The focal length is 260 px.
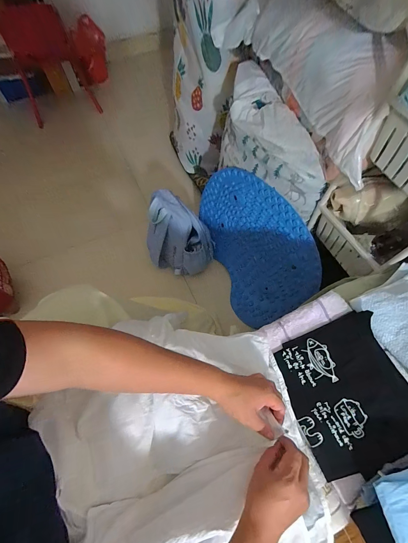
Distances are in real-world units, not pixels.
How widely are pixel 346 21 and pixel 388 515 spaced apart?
35.10 inches

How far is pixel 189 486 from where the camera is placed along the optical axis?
0.358 m

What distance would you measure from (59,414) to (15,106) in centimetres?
238.2

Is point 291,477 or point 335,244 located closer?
point 291,477

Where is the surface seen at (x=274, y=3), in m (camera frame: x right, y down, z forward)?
(0.181, -0.651, 0.749)

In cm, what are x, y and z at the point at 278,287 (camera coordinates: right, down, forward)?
(28.5, 7.8, 96.7)

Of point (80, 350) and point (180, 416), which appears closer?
point (80, 350)

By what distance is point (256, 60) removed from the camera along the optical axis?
0.876 meters

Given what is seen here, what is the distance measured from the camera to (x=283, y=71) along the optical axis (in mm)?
754

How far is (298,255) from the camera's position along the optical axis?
0.856 m

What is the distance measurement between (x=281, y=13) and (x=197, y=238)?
0.629 metres

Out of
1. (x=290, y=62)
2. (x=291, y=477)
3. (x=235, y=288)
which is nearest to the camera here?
(x=291, y=477)

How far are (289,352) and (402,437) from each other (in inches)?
9.20

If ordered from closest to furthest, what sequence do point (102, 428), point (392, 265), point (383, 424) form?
point (102, 428)
point (383, 424)
point (392, 265)

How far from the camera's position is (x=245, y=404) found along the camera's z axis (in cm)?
34.6

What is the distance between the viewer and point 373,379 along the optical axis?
0.440 meters

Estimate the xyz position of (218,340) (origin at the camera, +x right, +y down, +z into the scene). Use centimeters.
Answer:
(3.0, 13.8, 47.1)

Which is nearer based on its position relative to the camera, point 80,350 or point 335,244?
point 80,350

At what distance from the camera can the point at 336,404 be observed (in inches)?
16.92

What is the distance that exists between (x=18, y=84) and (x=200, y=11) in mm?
1482

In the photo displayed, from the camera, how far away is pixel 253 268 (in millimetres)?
1046

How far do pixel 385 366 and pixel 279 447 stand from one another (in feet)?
0.865

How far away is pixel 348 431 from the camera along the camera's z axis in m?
0.407
